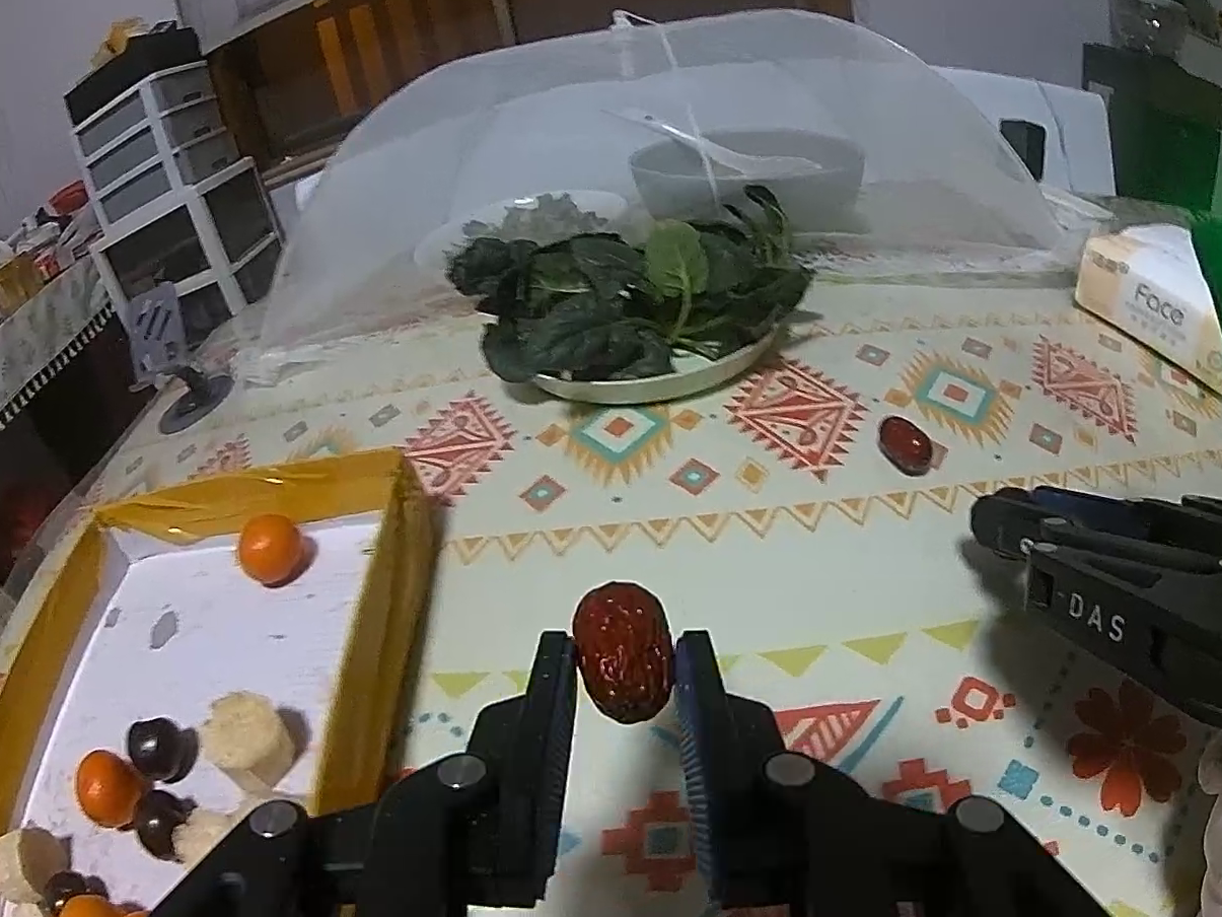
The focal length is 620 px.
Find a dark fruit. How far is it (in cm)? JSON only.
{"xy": [622, 635], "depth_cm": 12.3}
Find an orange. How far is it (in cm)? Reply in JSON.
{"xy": [273, 544], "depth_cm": 25.5}
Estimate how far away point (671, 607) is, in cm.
23.2
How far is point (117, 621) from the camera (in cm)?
26.1
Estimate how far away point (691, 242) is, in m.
0.325
